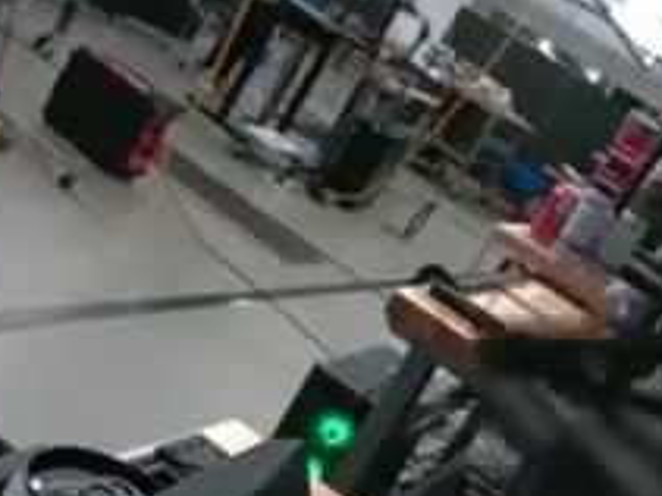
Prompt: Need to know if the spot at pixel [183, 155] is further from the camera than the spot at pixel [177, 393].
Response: yes

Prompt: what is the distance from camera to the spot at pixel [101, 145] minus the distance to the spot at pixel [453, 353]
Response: ~297 centimetres

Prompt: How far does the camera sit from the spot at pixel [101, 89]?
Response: ~479 centimetres

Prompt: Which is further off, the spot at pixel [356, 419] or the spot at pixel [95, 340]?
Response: the spot at pixel [95, 340]

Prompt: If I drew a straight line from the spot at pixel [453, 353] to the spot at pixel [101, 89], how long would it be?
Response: ~332 centimetres

